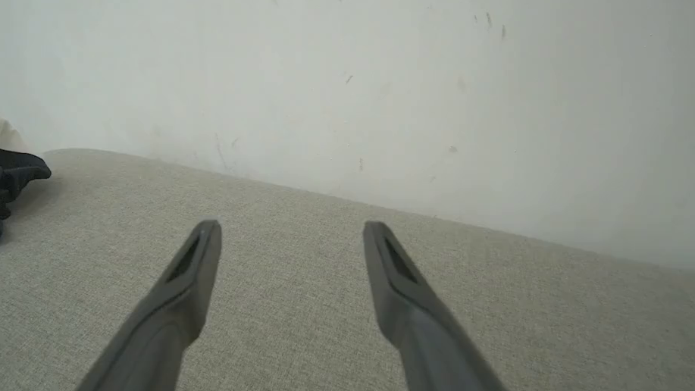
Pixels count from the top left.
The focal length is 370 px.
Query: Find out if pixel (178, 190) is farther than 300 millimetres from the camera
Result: Yes
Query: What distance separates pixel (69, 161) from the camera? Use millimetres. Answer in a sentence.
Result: From the viewpoint of this photo, pixel (69, 161) is 513 millimetres away.
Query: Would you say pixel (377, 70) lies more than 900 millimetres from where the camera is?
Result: No
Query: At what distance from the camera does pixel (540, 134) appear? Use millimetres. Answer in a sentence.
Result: From the lens, pixel (540, 134) is about 491 millimetres away.
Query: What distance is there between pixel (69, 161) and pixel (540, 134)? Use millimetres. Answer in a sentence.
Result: distance from pixel (69, 161) to pixel (540, 134) is roughly 656 millimetres
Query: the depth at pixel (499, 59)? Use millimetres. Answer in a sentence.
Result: The distance from the camera to pixel (499, 59) is 464 millimetres.
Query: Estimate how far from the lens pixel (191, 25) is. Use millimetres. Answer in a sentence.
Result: From the lens, pixel (191, 25) is about 551 millimetres away.
